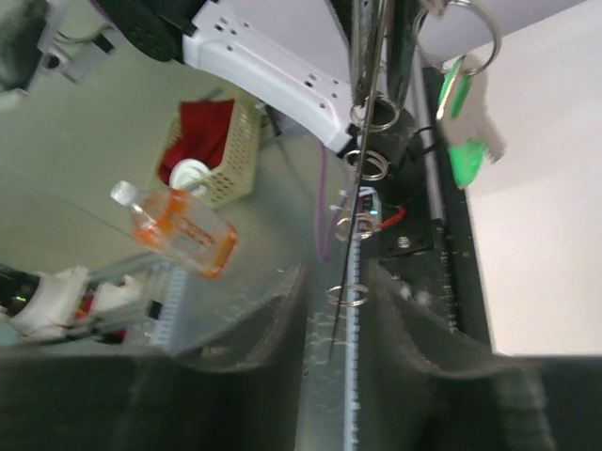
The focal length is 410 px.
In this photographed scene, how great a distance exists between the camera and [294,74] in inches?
16.96

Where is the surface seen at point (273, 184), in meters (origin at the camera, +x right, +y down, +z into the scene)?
(-0.048, -0.074, 0.741)

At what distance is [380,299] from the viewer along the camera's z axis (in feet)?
0.344

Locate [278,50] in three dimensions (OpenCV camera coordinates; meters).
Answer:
(-0.023, -0.186, 0.434)

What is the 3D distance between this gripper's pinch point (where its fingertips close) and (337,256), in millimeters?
416

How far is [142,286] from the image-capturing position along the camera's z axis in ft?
2.672

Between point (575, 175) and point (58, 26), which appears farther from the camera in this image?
point (58, 26)

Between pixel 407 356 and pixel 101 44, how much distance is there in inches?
30.60

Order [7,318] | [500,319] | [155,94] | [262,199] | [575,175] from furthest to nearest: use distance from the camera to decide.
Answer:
[155,94], [7,318], [262,199], [575,175], [500,319]

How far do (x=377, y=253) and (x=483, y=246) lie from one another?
13.3 cm

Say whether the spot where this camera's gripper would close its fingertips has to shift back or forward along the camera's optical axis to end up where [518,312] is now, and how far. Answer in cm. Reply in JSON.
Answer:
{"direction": "forward", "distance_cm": 23.9}

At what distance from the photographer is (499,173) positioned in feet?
1.579

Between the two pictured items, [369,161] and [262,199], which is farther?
[262,199]

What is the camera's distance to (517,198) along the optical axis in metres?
0.450

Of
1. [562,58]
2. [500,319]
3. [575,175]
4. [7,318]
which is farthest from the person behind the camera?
[7,318]

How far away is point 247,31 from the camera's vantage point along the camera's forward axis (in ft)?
1.405

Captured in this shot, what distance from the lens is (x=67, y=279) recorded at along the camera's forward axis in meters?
0.900

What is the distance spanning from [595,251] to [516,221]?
86mm

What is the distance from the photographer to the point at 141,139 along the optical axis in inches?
56.76

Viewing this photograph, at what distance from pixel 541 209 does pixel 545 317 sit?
0.124 m

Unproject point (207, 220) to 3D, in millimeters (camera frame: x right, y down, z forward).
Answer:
(-143, -8, 647)

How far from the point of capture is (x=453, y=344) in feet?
0.250

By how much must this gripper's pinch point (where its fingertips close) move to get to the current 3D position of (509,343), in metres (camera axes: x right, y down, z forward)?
(0.191, 0.099, 0.230)

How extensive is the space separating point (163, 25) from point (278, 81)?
12.0 centimetres

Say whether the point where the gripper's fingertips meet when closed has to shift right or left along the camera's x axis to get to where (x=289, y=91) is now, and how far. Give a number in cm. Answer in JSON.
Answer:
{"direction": "left", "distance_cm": 2.5}

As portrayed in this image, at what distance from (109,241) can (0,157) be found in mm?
485

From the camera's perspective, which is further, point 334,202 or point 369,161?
point 334,202
